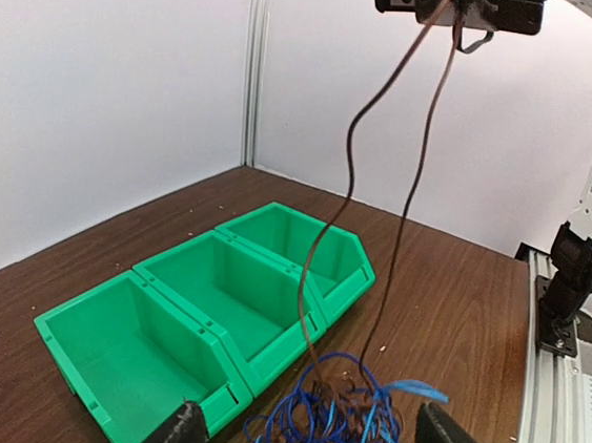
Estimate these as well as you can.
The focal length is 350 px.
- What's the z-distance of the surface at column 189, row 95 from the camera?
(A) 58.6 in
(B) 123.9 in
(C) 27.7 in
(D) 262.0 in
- (C) 27.7 in
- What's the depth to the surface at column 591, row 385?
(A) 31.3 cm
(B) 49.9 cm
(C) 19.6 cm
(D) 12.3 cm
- (A) 31.3 cm
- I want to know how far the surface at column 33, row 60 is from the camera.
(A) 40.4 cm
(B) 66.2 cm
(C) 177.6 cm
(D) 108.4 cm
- (A) 40.4 cm
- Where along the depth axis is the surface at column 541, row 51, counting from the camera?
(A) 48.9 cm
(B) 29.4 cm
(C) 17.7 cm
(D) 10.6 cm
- (A) 48.9 cm
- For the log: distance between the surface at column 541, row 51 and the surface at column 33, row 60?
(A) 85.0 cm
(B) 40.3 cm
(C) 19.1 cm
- (A) 85.0 cm
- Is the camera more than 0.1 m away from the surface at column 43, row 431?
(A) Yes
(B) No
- (A) Yes
